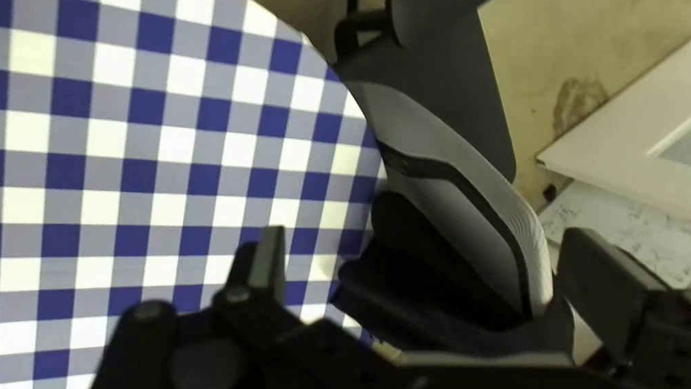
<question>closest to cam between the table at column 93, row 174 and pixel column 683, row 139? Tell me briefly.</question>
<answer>The table at column 93, row 174 is in front.</answer>
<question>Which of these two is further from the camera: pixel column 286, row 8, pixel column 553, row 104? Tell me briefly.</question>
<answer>That's pixel column 553, row 104.</answer>
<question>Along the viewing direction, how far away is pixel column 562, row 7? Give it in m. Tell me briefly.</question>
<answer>Its depth is about 2.02 meters.</answer>
